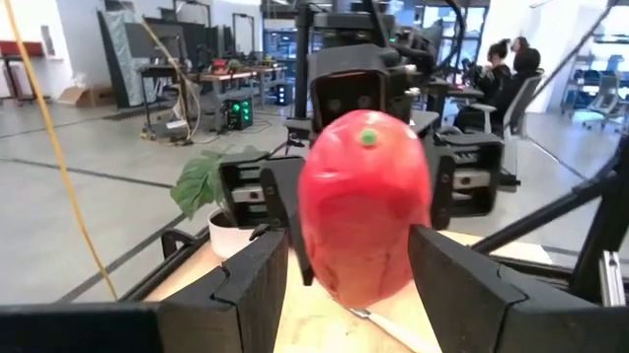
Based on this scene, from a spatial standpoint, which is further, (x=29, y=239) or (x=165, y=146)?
(x=165, y=146)

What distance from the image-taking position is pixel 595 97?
4753mm

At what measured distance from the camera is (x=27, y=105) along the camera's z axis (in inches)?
213.31

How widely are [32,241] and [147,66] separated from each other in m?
2.887

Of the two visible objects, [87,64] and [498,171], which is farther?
[87,64]

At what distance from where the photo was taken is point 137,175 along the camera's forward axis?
10.686 feet

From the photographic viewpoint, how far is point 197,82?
4581mm

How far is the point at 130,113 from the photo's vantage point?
18.250 ft

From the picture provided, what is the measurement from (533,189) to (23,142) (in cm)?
585.2

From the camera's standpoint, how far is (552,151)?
3925 mm

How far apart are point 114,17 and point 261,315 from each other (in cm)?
625.6

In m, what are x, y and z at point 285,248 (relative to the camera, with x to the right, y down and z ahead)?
(-0.009, 0.022, 0.096)

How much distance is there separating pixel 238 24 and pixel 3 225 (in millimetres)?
4198

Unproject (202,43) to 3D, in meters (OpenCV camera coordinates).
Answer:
(-1.689, -2.008, 4.846)

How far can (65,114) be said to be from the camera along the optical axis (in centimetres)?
530.5

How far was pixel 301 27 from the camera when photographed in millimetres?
1074

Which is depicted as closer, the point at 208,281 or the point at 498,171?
the point at 208,281

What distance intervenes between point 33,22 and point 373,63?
276.50 inches

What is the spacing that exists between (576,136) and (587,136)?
0.170 meters

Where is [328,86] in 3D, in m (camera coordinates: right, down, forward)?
(0.008, -0.056, 0.198)

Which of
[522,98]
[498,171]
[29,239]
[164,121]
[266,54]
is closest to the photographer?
[498,171]

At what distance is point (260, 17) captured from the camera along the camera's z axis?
523.2cm

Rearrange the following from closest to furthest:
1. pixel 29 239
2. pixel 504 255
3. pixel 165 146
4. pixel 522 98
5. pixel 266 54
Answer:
pixel 504 255, pixel 29 239, pixel 522 98, pixel 165 146, pixel 266 54
